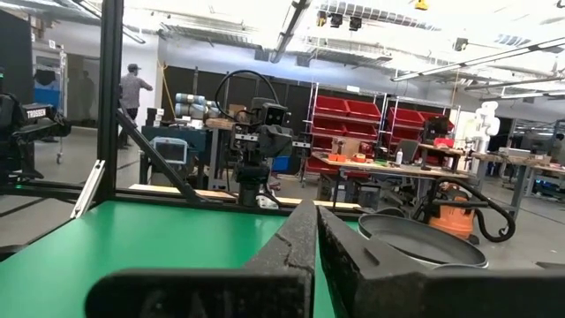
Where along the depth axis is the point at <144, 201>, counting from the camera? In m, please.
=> The point at <144, 201> sits 0.70 m from the camera.
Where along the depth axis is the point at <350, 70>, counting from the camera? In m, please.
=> The point at <350, 70> sits 4.99 m from the camera.
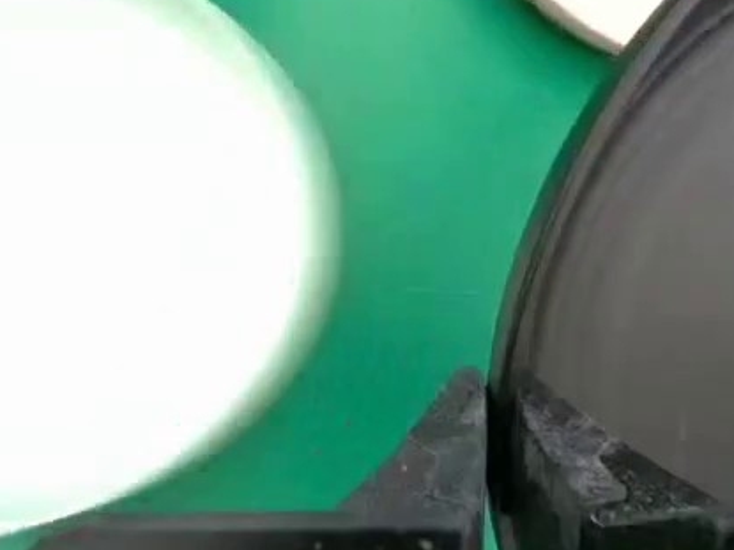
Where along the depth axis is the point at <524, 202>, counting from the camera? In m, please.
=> The point at <524, 202> sits 0.29 m from the camera.
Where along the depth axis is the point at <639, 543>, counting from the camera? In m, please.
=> The point at <639, 543> sits 0.04 m from the camera.
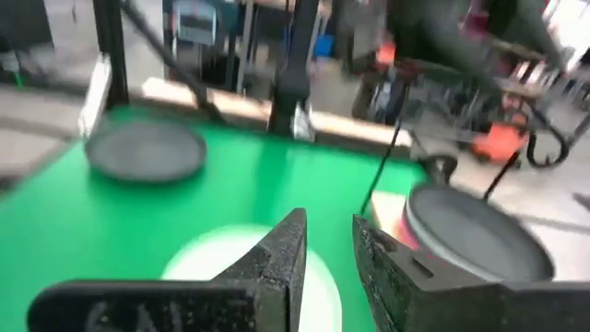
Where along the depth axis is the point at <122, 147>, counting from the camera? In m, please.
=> The point at <122, 147> sits 0.51 m from the camera.
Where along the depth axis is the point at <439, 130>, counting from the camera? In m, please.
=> The point at <439, 130> sits 3.25 m from the camera.
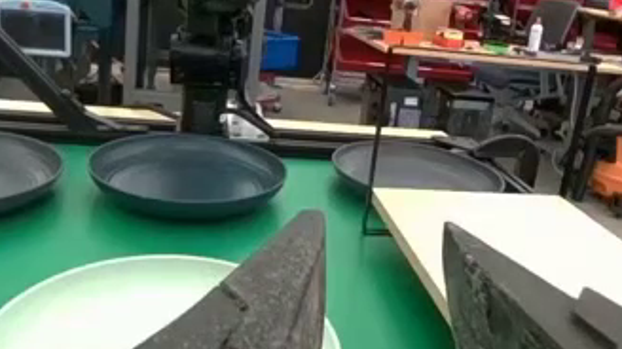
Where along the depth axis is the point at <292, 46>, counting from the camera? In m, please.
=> The point at <292, 46> sits 3.71 m from the camera.
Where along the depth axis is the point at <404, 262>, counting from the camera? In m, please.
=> The point at <404, 262> sits 0.52 m from the camera.
